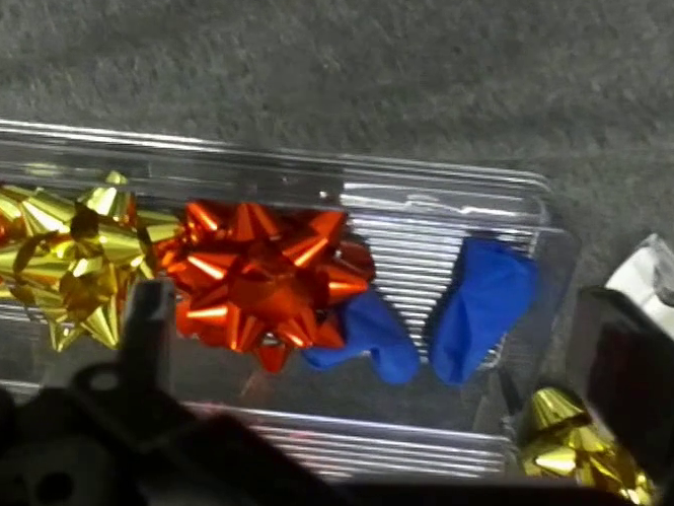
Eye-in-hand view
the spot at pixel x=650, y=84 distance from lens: 24 centimeters
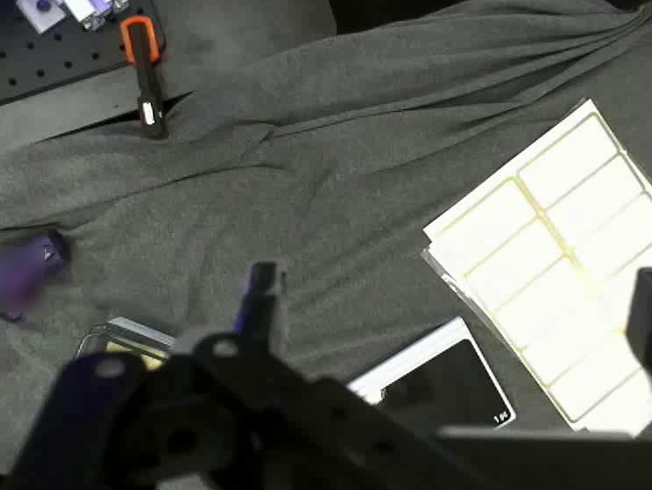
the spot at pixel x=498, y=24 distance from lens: 62 centimeters
